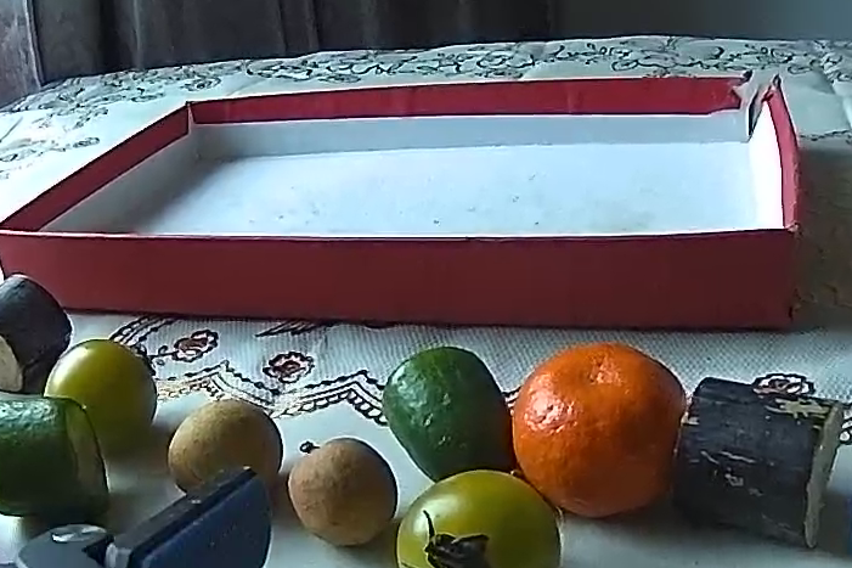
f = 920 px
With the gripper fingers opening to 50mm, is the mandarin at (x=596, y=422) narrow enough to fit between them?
Yes.
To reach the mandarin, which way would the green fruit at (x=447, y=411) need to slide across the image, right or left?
Right.
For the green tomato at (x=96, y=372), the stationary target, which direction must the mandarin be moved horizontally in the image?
Left.
